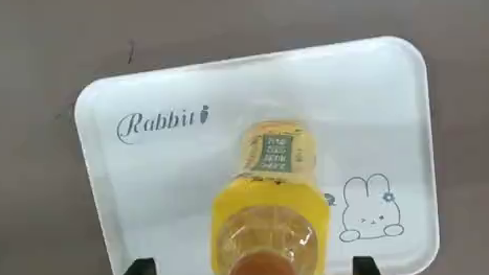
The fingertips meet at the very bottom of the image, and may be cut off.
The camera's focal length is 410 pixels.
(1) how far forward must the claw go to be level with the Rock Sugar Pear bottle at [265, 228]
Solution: 25 mm
